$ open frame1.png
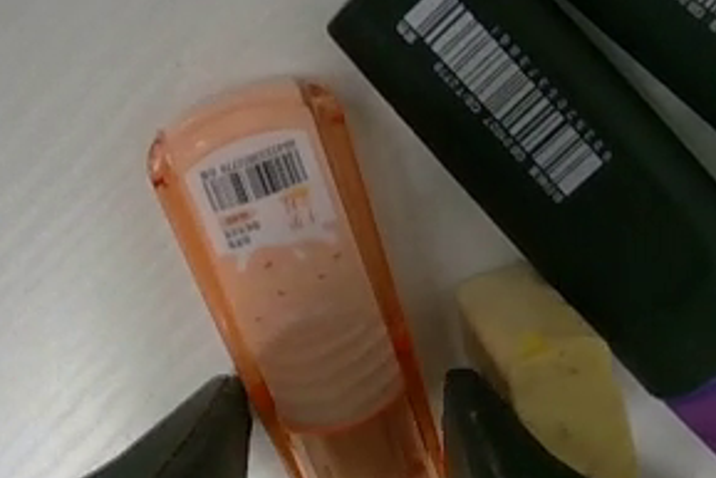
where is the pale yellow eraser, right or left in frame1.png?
right

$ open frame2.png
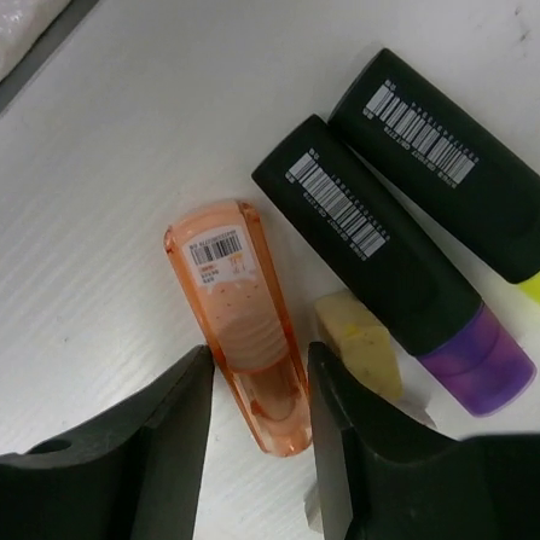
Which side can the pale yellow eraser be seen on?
right

